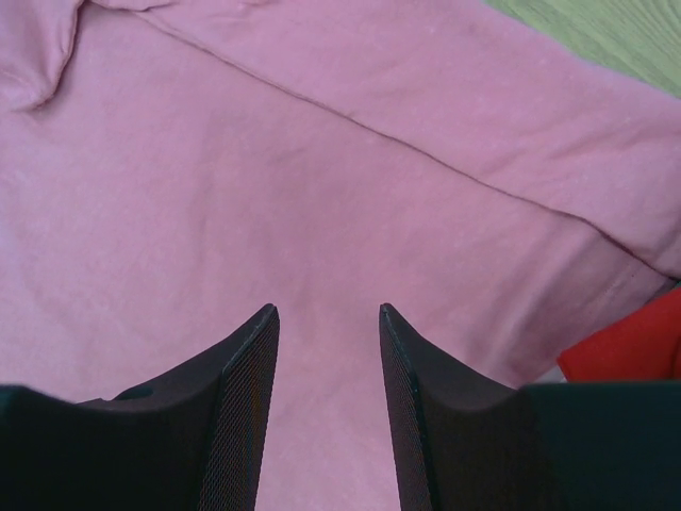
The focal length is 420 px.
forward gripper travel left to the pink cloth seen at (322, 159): 4.9in
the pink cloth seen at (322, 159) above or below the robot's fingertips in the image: above
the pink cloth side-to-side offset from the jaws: left: 0.2in
